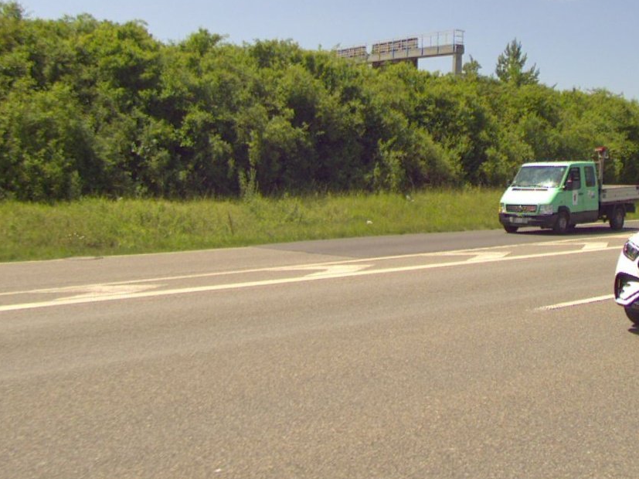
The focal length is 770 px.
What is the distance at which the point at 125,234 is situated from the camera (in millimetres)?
18919

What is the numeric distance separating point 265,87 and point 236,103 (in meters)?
2.47

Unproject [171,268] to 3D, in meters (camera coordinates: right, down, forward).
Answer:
(-2.46, 0.46, 12.84)

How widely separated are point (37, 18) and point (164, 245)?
11.5 m

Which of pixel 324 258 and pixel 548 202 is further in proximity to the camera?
pixel 548 202

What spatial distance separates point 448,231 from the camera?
2217 cm

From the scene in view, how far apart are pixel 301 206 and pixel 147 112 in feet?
19.5

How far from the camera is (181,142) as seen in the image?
2412 centimetres

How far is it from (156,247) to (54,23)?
13.5 m

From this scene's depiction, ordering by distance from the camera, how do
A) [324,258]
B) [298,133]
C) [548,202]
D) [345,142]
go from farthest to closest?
[345,142] > [298,133] > [548,202] > [324,258]

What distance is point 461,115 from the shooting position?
34.5 meters

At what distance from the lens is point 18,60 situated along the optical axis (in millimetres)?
22931

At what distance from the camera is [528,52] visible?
47440 mm

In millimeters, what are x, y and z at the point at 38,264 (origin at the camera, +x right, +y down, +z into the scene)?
(-4873, 405, 13388)

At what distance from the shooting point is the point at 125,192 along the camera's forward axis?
75.2 feet

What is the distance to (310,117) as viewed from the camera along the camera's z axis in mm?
28509

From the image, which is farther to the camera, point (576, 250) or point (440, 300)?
point (576, 250)

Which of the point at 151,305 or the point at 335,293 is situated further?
the point at 335,293

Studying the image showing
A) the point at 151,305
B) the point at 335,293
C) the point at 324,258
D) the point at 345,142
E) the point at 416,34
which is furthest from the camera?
the point at 416,34

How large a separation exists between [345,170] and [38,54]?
1167 cm

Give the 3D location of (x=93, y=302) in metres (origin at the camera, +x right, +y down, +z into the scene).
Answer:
(-2.71, 0.72, 9.31)

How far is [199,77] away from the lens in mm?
24940

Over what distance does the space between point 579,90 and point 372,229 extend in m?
28.3
